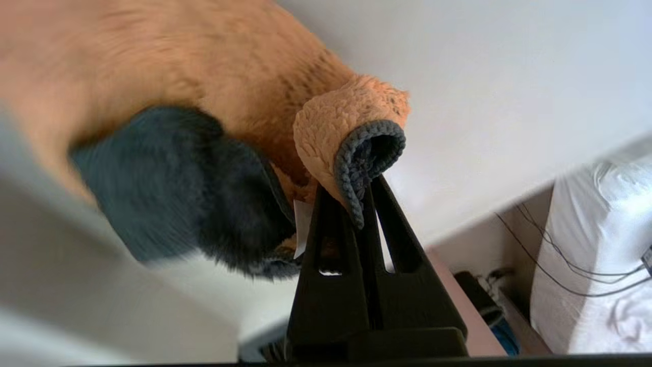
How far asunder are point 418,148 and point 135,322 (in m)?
0.193

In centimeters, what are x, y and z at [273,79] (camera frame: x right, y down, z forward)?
(-2.1, -4.2, 12.9)

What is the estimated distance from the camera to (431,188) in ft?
0.727

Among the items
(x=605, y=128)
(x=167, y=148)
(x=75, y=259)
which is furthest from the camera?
(x=605, y=128)

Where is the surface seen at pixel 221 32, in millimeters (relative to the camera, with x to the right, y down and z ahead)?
(-39, -57, 119)

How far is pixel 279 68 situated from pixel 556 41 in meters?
0.156

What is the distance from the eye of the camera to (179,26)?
11.3 centimetres

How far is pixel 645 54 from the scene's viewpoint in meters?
0.194

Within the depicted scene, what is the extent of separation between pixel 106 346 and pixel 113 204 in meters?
0.083

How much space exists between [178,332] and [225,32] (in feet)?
0.601

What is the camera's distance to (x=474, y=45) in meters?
0.166

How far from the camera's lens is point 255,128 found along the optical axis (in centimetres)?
13.7

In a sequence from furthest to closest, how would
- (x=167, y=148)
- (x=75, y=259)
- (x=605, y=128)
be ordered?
(x=605, y=128)
(x=75, y=259)
(x=167, y=148)

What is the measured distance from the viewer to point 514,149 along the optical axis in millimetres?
218

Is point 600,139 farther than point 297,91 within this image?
Yes

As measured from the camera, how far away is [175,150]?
0.394 feet

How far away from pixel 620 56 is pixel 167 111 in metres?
0.253

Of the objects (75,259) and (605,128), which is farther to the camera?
(605,128)

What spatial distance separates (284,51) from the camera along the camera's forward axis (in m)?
0.126

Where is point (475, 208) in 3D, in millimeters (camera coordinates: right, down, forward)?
(113, 17, 245)

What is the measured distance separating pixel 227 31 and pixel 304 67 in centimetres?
3.1

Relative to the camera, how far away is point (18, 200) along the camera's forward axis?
5.91 inches

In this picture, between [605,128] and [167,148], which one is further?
[605,128]
